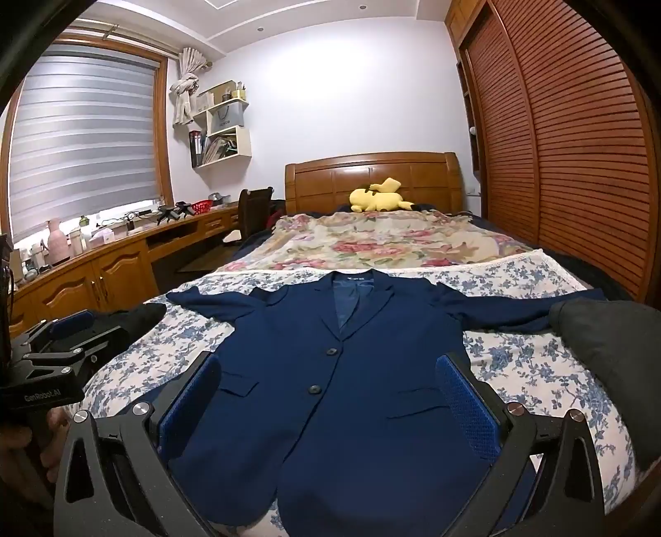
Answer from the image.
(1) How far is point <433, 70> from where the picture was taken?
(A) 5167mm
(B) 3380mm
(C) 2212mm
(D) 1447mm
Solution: D
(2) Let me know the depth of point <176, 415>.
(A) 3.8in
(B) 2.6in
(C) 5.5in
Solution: B
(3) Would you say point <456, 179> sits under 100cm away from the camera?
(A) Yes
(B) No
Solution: B
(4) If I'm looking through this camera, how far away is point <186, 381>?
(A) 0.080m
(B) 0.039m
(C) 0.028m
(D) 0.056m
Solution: A
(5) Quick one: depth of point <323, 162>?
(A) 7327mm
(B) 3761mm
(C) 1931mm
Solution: C
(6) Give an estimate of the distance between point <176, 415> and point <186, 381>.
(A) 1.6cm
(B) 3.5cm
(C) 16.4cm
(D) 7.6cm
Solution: A
